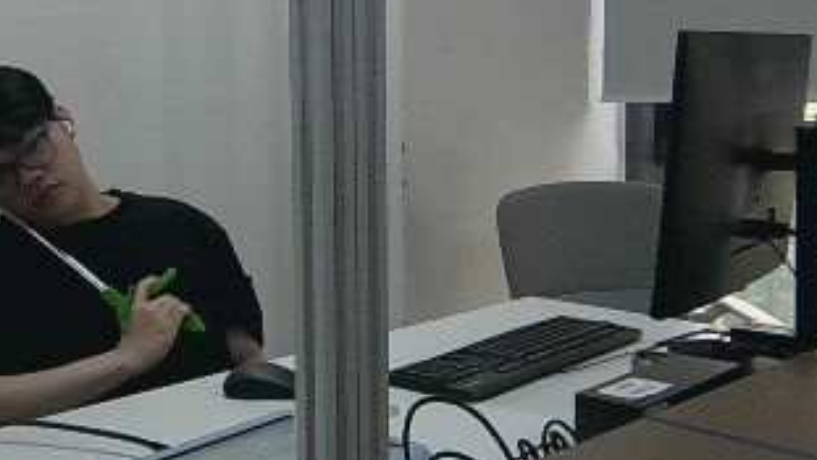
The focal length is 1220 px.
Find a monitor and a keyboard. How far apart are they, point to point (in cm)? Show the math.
Monitor: pixel (747, 180), depth ~ 147.8 cm
Keyboard: pixel (484, 369), depth ~ 160.2 cm
Gap in the image plane ~ 38.3 cm
Depth gap = 160.2 - 147.8 = 12.4 cm
Total distance = sqrt(gap in the image plane**2 + depth gap**2) = sqrt(38.3**2 + 12.4**2) = 40.3 cm
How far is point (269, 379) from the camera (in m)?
1.548
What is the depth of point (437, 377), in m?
1.570
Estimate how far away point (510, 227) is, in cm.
260.6
